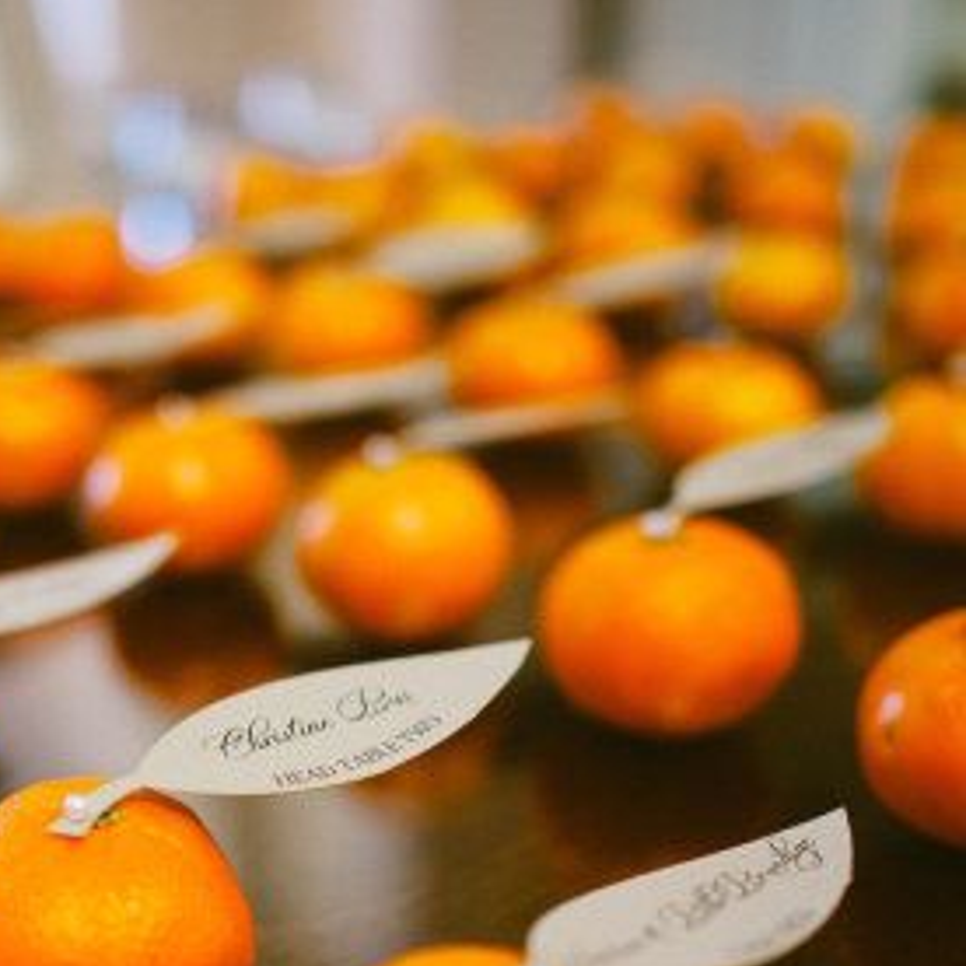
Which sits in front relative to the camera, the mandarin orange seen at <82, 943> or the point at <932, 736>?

The mandarin orange seen at <82, 943>

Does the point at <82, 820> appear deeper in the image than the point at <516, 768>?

Nope

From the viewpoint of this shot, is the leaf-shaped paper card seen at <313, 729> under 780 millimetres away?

Yep

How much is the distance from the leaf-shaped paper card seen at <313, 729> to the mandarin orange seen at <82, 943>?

60 millimetres

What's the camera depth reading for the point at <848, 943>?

373 millimetres

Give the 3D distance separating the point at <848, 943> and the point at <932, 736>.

43 millimetres

